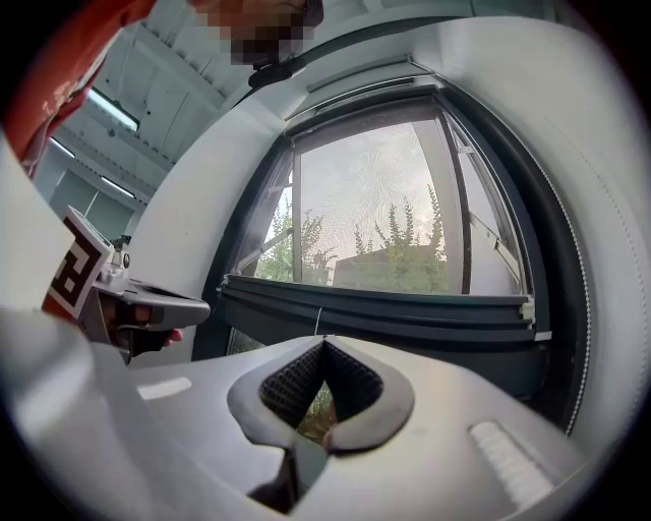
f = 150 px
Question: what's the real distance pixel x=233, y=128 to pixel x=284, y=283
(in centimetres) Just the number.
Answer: 60.2

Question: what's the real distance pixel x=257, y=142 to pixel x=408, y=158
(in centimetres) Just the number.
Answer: 60.1

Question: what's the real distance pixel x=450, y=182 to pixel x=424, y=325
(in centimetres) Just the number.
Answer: 52.0

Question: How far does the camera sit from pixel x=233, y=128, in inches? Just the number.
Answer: 16.5

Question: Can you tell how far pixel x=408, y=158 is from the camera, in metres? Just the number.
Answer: 0.471

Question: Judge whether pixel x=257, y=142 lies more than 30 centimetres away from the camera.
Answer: yes

